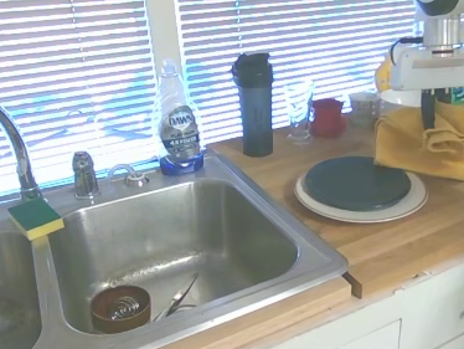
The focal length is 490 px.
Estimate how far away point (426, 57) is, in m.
0.92
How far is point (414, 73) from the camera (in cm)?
91.2
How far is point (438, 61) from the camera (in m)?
0.93
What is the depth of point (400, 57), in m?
0.90
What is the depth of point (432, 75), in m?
0.93
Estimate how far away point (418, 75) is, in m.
0.92
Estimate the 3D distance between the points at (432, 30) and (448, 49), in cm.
5.0
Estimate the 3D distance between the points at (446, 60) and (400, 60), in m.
0.10
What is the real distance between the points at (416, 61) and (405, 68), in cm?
3.0
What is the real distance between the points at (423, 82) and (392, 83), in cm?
6.0
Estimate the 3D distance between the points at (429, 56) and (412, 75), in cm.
5.1
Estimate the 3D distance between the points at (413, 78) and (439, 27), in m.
0.10
